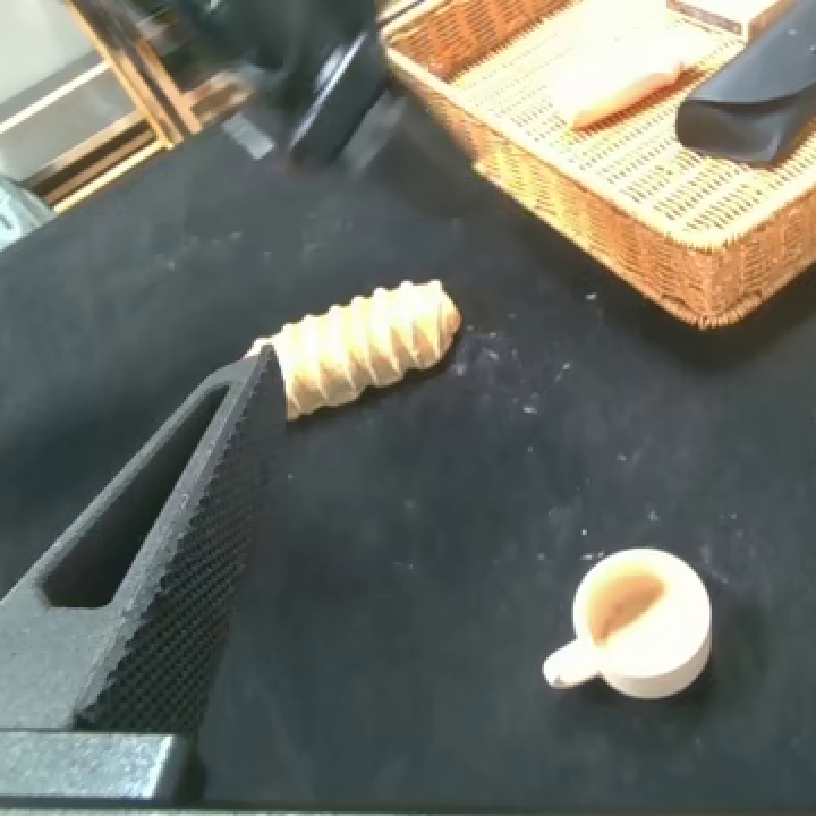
1. Against the small cup, is the ridged orange-and-white bread roll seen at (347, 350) down or up in the picture?
up
2. What horizontal direction, left or right, takes the ridged orange-and-white bread roll to the small cup in this picture?
right
3. is the ridged orange-and-white bread roll closer to the camera than the small cup or farther? one word please
farther
